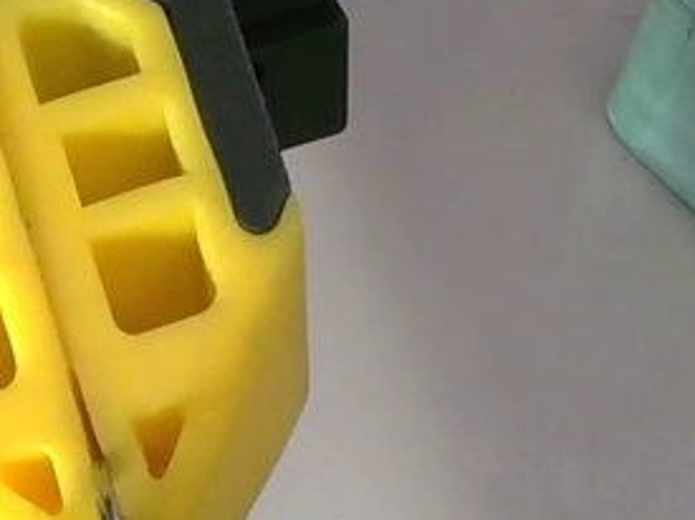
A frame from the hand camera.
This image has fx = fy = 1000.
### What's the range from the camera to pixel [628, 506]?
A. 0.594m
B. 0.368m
B

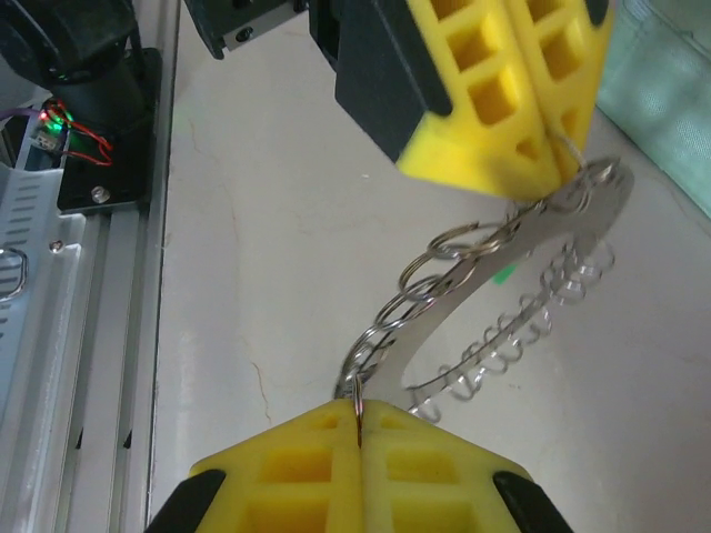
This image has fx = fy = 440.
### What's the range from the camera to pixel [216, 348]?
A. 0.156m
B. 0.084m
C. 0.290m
C

